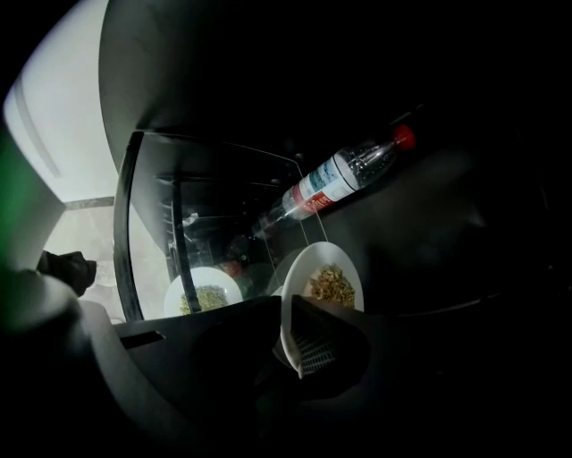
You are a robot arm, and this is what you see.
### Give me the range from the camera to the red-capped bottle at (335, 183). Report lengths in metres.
The depth is 0.179 metres.

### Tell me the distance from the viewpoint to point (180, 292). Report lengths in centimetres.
Roughly 20.1 centimetres from the viewpoint.

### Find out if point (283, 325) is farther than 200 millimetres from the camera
Nope

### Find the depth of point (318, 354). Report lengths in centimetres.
The camera is 6.5 centimetres from point (318, 354).

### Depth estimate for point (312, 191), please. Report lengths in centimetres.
Maybe 20.4 centimetres.

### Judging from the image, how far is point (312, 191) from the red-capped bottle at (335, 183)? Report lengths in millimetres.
It comes to 39 millimetres.

